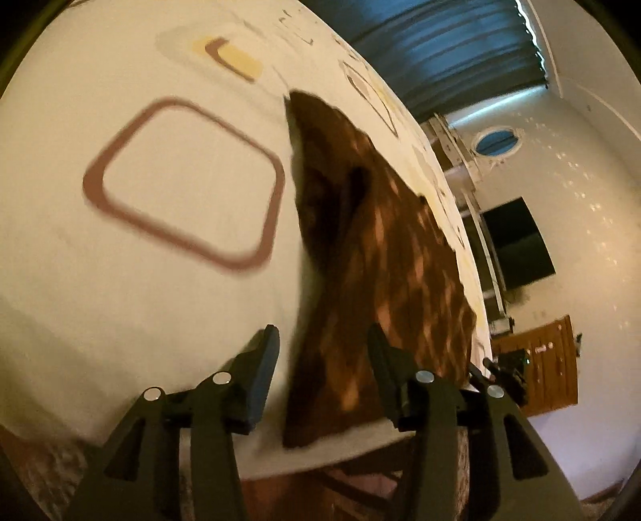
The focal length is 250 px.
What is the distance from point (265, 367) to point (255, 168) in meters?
0.124

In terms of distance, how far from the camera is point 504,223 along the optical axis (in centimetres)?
187.9

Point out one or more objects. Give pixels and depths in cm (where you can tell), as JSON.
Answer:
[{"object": "white patterned bed cover", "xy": [119, 304], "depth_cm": 7.2}, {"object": "dark screen", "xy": [517, 240], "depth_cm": 174.3}, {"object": "wooden cabinet", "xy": [540, 360]}]

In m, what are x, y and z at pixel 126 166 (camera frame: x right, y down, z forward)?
(-0.095, -0.049, 0.084)

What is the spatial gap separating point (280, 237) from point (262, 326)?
0.185ft

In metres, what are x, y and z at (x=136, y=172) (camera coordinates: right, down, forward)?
(-0.090, -0.047, 0.088)

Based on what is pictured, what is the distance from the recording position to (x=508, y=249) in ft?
5.833

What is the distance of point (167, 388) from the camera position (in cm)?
7.6

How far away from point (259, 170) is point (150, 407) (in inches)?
5.88

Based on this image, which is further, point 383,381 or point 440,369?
point 440,369

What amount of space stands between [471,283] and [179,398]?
893 mm

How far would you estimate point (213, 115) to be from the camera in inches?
5.35

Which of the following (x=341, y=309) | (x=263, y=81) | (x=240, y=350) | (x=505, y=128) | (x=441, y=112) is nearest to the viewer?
(x=240, y=350)

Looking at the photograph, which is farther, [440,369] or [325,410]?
[440,369]

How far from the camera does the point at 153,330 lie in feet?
0.262

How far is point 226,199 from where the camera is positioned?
0.127 metres

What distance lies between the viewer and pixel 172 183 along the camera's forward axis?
0.338ft

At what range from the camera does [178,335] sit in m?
0.088
